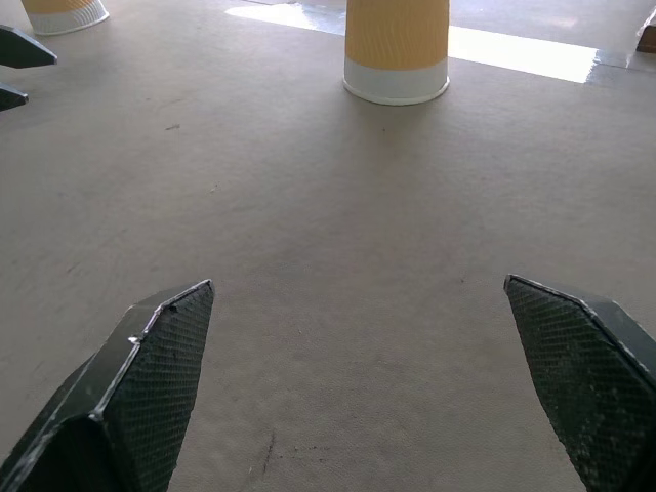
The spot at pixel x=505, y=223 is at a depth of 0.167 m.
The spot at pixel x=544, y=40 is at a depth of 0.292 m.
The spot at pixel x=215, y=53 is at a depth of 0.323 m.
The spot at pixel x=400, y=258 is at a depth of 0.160 m.
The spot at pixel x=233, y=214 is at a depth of 0.187 m.
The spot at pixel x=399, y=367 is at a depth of 0.130 m.
